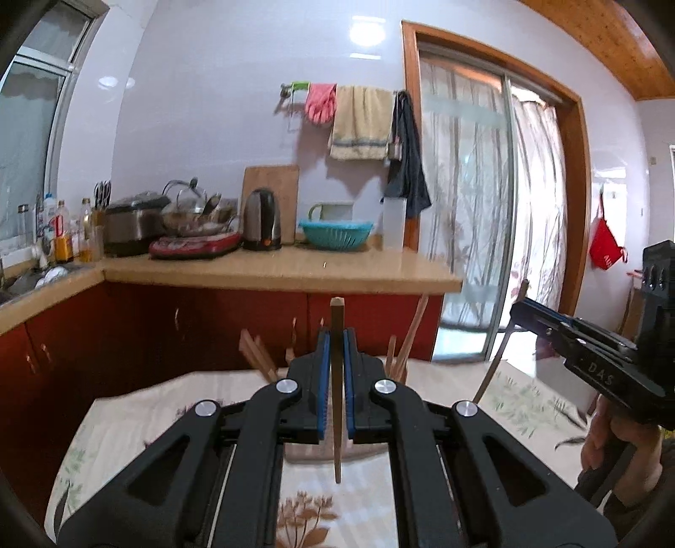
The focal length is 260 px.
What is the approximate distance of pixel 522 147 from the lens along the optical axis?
1.269m

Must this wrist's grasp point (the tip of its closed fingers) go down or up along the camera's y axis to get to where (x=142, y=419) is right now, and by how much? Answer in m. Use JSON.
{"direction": "down", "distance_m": 0.234}

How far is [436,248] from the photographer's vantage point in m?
1.404

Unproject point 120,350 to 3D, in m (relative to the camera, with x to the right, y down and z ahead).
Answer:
(-0.802, 0.289, 0.684)

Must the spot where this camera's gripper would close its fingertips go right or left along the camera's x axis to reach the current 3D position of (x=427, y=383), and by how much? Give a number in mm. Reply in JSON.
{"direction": "right", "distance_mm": 199}

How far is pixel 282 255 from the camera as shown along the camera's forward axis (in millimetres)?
860

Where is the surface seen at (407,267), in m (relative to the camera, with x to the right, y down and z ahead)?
(0.210, -0.016, 0.755)

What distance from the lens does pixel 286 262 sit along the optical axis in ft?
2.518

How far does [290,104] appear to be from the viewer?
1.020 meters

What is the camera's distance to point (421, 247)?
1.401 meters

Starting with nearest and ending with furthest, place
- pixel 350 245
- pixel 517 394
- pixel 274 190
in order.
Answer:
pixel 517 394 < pixel 350 245 < pixel 274 190

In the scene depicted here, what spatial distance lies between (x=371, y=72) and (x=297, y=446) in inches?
55.64

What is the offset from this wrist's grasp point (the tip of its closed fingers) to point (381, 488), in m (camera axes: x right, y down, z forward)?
(0.061, 0.264, 0.132)

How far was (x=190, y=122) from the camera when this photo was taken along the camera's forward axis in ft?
3.303

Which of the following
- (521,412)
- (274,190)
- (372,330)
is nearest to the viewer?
(521,412)

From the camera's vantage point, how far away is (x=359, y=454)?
0.316 m

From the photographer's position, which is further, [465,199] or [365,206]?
[465,199]

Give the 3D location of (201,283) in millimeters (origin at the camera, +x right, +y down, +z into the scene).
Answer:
(-359, 30, 621)

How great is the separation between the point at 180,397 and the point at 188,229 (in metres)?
0.576

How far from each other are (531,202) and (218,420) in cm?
194.5

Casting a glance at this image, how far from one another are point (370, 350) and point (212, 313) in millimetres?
453

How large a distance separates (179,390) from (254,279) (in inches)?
12.83

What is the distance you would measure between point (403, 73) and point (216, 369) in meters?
1.491

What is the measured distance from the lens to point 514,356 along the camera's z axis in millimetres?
1536

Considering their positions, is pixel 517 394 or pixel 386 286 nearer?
pixel 517 394

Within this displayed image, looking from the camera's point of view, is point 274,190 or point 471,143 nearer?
point 274,190

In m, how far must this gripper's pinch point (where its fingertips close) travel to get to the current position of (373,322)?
0.563
